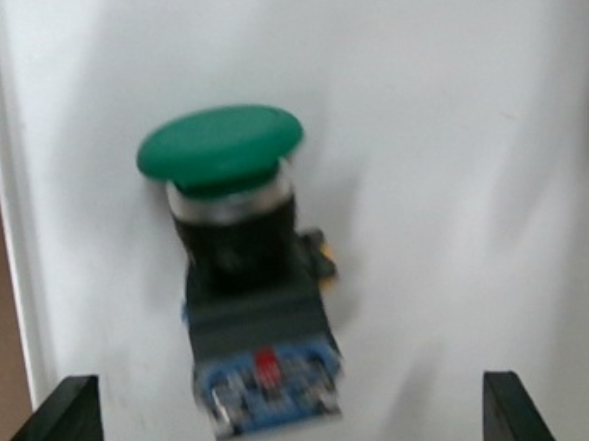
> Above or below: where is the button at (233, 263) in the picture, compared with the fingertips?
In the picture, the button at (233, 263) is above the fingertips.
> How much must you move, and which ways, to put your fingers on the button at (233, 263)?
Should be 1.3 cm to the left, 3.3 cm up and 0.5 cm back.
